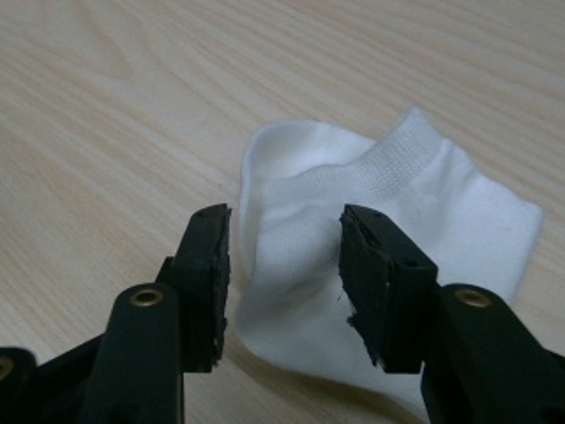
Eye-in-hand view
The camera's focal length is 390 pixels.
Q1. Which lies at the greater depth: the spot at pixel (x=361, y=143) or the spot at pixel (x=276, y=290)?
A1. The spot at pixel (x=361, y=143)

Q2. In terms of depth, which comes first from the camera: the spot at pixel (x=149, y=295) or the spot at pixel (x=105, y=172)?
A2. The spot at pixel (x=149, y=295)

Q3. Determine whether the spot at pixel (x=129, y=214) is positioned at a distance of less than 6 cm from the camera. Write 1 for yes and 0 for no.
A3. 0

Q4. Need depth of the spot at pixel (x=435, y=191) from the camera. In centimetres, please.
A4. Approximately 12.3 cm

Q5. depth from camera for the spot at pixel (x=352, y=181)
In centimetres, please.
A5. Approximately 11.5 cm

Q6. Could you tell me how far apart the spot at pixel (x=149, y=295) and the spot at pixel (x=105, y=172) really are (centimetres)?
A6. Approximately 9.2 cm

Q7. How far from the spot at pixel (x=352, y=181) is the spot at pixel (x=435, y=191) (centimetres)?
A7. Approximately 2.8 cm

